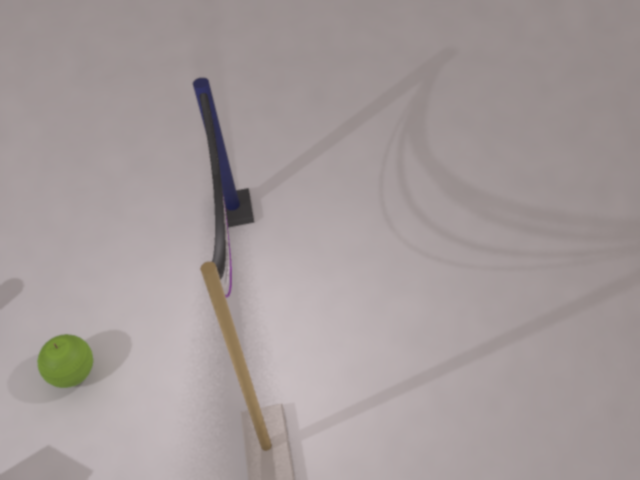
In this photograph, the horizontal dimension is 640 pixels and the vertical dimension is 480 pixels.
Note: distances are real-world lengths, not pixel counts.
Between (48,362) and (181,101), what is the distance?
0.604 metres

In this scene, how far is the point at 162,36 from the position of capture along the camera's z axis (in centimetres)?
161.2

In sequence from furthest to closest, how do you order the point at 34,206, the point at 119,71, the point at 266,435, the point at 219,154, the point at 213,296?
the point at 119,71, the point at 34,206, the point at 219,154, the point at 266,435, the point at 213,296

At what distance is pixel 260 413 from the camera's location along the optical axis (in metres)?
0.932

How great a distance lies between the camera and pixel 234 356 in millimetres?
824

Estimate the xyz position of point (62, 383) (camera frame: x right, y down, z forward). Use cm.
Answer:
(-34.8, 19.4, 106.7)

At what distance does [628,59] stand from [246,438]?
97.6 centimetres

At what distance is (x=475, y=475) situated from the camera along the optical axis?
0.973 metres

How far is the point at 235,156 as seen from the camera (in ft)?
4.492

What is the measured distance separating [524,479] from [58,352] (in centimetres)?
62.6

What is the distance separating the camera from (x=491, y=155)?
4.318 ft

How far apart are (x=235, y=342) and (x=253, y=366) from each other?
11.87 inches

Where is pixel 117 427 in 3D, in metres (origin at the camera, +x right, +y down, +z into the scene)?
(-0.272, 0.251, 1.058)

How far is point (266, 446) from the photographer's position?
0.992 metres

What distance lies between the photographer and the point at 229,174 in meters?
1.211

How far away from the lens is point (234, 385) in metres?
1.083

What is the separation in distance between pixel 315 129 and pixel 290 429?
0.573 metres

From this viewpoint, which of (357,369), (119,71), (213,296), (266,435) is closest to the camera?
(213,296)

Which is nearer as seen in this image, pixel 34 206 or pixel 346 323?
pixel 346 323

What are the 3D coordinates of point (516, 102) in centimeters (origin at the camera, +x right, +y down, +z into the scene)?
(34.7, -24.3, 139.3)

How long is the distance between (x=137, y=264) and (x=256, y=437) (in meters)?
0.370

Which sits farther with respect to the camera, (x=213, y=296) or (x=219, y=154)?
(x=219, y=154)

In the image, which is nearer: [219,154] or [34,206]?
[219,154]
